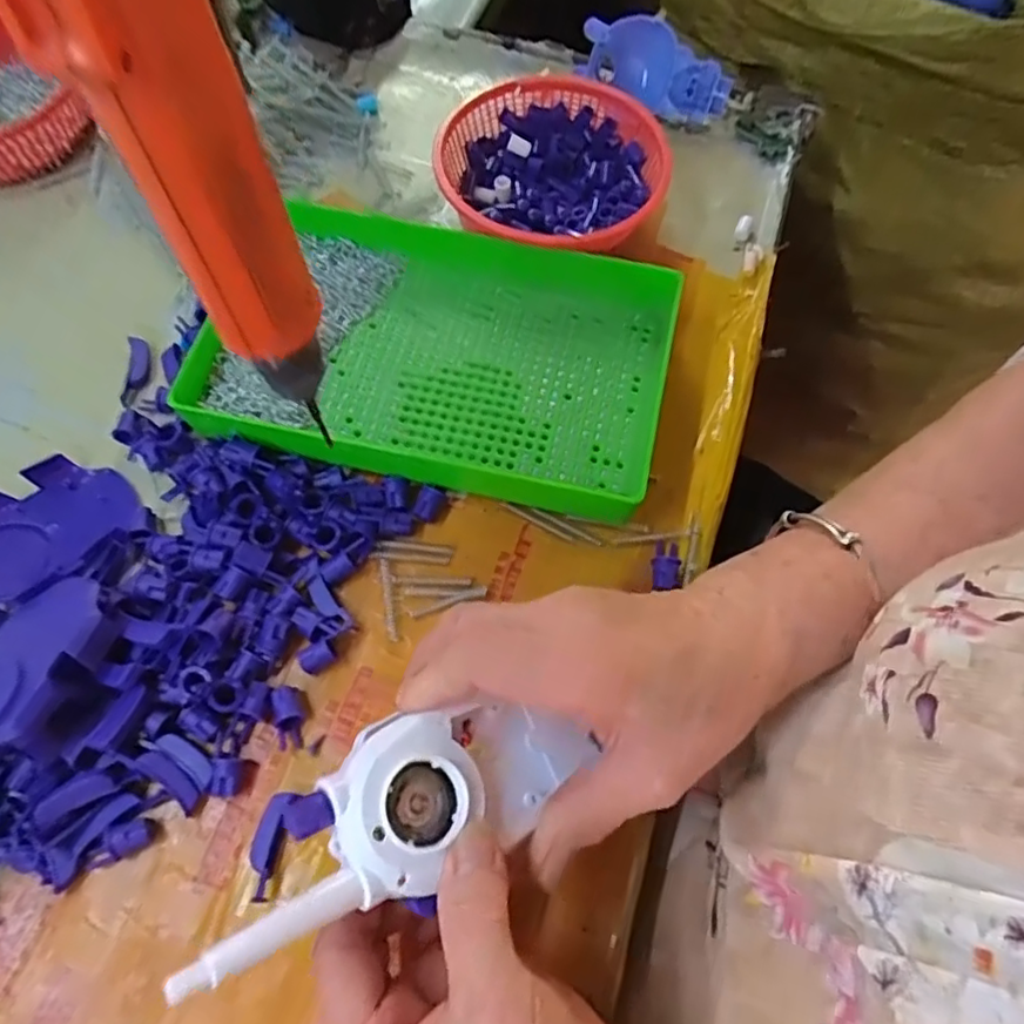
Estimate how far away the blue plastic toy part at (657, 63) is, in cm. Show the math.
Opposite edges: (585, 24), (727, 106)
Actual size ≈ 10.9 cm
Size in pixels = √((727 − 585)² + (106 − 24)²) = 164 px
Focal length ≈ 710 px
Distance = focal length × actual size ÷ size in pixels = 710 × 10.9 ÷ 164 = 47.2 cm
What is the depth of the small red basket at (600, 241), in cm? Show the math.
Opposite edges: (432, 165), (672, 165)
Actual size ≈ 14.7 cm
Size in pixels = 672 − 432 = 240 px
Distance = focal length × actual size ÷ size in pixels = 710 × 14.7 ÷ 240 = 43.5 cm
